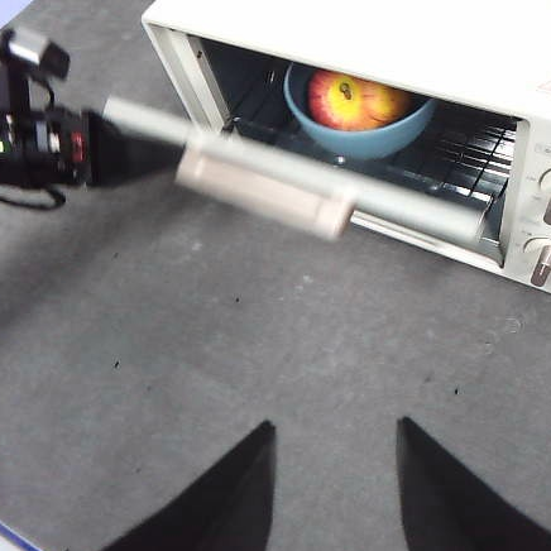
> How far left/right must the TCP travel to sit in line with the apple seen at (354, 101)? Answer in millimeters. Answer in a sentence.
The arm's lateral step to align the jaws with the apple seen at (354, 101) is 15 mm right.
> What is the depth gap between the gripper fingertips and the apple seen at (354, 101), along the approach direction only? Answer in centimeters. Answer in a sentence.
The axial distance from the jaws to the apple seen at (354, 101) is 34.2 cm.
